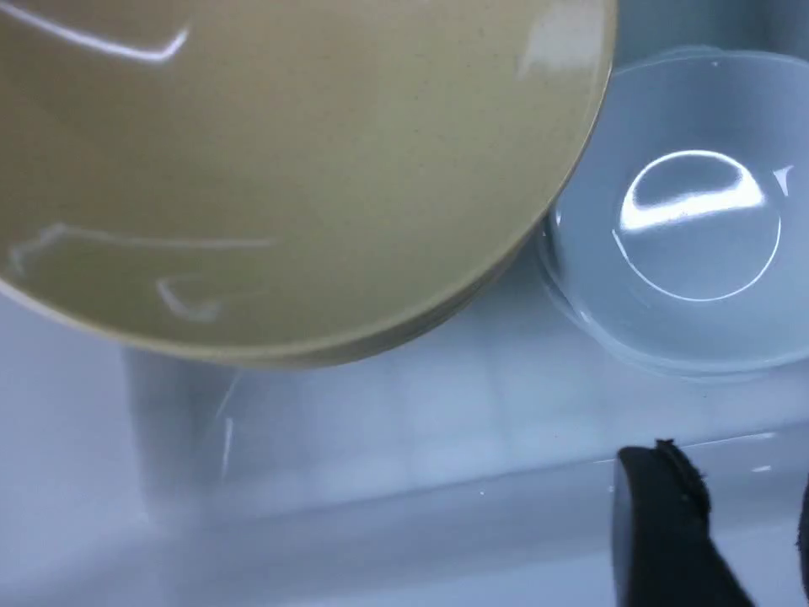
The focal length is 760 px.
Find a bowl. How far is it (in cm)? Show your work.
Location: (715, 234)
Edge pixels: (712, 50), (712, 376)
Span in the image = 376 - 50 = 326 px
Physical span ≈ 13.0 cm
Depth = focal length * physical span / span in the image = 760 * 13.0 / 326 = 30.3 cm
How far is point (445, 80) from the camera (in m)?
0.280
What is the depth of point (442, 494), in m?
0.366
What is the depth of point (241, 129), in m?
0.295
